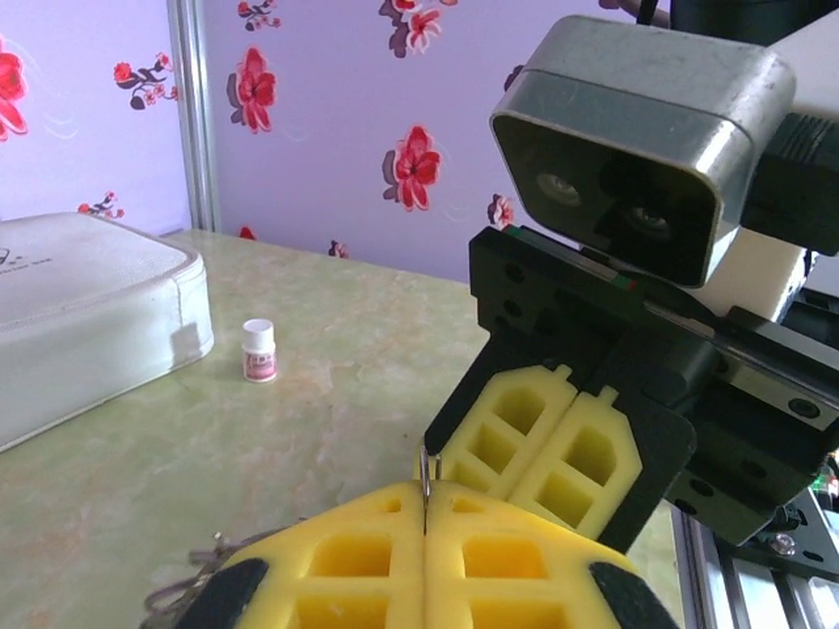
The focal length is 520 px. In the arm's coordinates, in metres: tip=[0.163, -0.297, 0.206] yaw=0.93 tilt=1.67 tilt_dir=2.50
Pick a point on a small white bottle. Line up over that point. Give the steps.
Small white bottle: pixel (257, 346)
Going straight down, the gripper lands: below the image
Offset right in the image: about -0.135 m
Offset up in the image: about 0.317 m
Image right, in the arm's axes = (cos(yaw), sin(yaw)) = (cos(0.93), sin(0.93)) = (0.598, 0.802)
Image up, in the arm's axes = (-sin(yaw), cos(yaw)) = (-0.802, 0.598)
Move = offset right * image right + offset up * image up = -0.135 * (0.598, 0.802) + 0.317 * (-0.802, 0.598) = (-0.335, 0.081) m
Target = tip + move = (0.163, -0.297) + (-0.335, 0.081) = (-0.172, -0.216) m
Length of the move = sqrt((-0.335)^2 + 0.081^2) = 0.345 m
Already lined up (within 0.02 m)? 0.345 >= 0.02, so no
